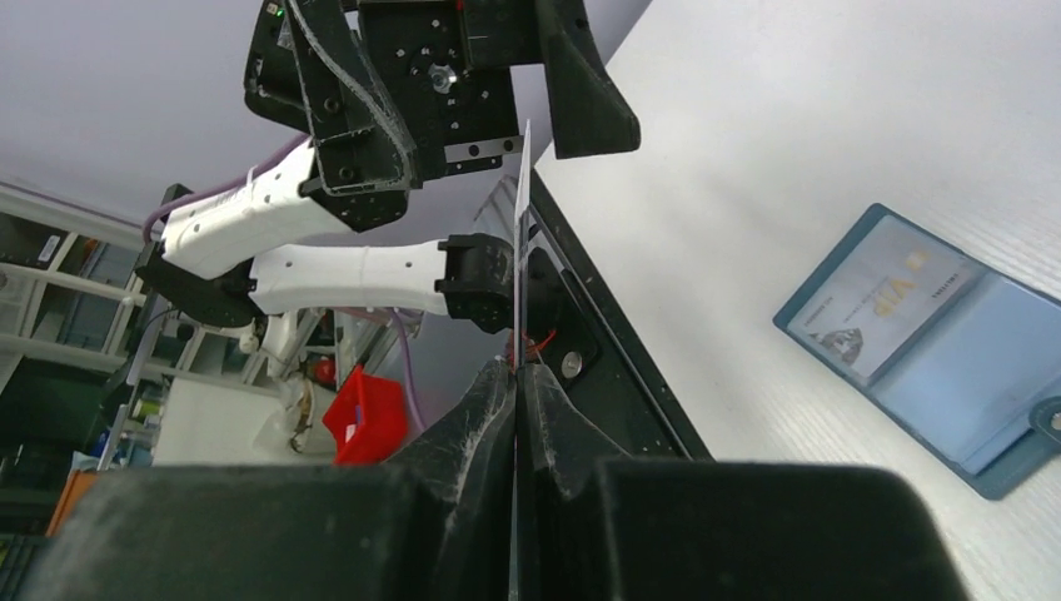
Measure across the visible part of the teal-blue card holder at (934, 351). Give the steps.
Real size ≈ 10.1 cm
Edge pixels: (888, 415), (1004, 275)
Size in the image = √((1004 - 888)² + (415 - 275)²) = 182 px
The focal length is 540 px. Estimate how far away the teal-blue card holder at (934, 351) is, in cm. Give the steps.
Distance from the camera = focal length · real size / size in the image = 540 · 10.1 / 182 = 30.0 cm
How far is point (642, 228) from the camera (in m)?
0.56
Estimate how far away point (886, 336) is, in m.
0.34
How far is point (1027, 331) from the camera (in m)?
0.29
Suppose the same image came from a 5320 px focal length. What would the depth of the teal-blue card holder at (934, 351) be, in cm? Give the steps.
Distance from the camera = focal length · real size / size in the image = 5320 · 10.1 / 182 = 295.2 cm
